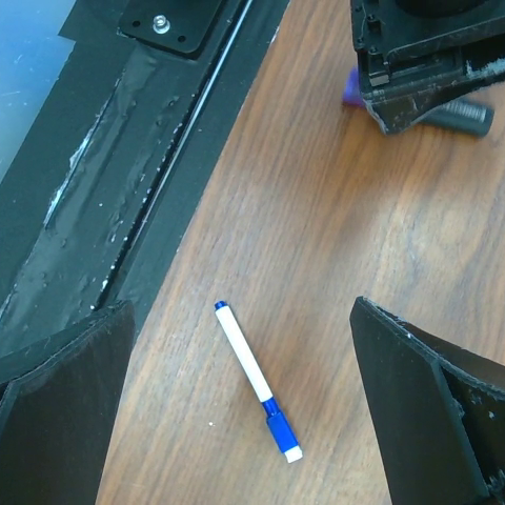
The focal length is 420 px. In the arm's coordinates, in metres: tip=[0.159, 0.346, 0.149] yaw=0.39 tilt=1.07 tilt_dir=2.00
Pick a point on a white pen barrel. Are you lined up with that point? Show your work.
White pen barrel: pixel (226, 318)
Spot straight below the gripper: (256, 324)
Offset right in the picture ≈ -0.020 m
Offset up in the picture ≈ 0.004 m
Picture right, in the arm's axes = (cos(yaw), sin(yaw)) = (cos(0.39), sin(0.39)) = (0.925, 0.380)
Picture up, in the arm's axes = (-sin(yaw), cos(yaw)) = (-0.380, 0.925)
Move = offset right * picture right + offset up * picture up = -0.020 * (0.925, 0.380) + 0.004 * (-0.380, 0.925) = (-0.020, -0.004) m
Target = tip + move = (0.159, 0.346) + (-0.020, -0.004) = (0.139, 0.342) m
Length of the move = sqrt((-0.020)^2 + (-0.004)^2) = 0.02040 m
Lined up (within 0.02 m)? 0.02040 >= 0.02, so no
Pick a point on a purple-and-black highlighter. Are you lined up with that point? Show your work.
Purple-and-black highlighter: pixel (464, 116)
Spot straight below the gripper: (256, 324)
Offset right in the picture ≈ 0.146 m
Offset up in the picture ≈ 0.141 m
Picture right, in the arm's axes = (cos(yaw), sin(yaw)) = (cos(0.39), sin(0.39)) = (0.925, 0.380)
Picture up, in the arm's axes = (-sin(yaw), cos(yaw)) = (-0.380, 0.925)
Move = offset right * picture right + offset up * picture up = 0.146 * (0.925, 0.380) + 0.141 * (-0.380, 0.925) = (0.081, 0.186) m
Target = tip + move = (0.159, 0.346) + (0.081, 0.186) = (0.240, 0.532) m
Length of the move = sqrt(0.081^2 + 0.186^2) = 0.203 m
Lined up (within 0.02 m)? 0.203 >= 0.02, so no
